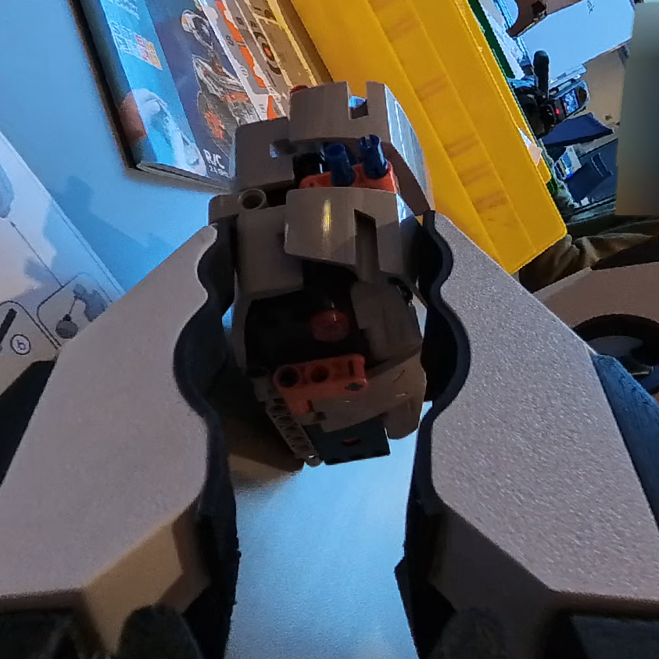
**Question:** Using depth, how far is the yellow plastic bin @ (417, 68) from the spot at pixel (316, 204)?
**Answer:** ~35.0 cm

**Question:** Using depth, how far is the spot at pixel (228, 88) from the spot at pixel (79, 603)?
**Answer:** ~26.7 cm

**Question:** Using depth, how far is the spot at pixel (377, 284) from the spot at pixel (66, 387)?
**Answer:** ~6.9 cm

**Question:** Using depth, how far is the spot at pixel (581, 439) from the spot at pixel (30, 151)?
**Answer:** ~15.8 cm

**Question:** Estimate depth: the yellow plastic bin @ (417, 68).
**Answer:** I'd say 43.3 cm.

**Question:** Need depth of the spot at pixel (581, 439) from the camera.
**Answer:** Somewhere near 8.1 cm.

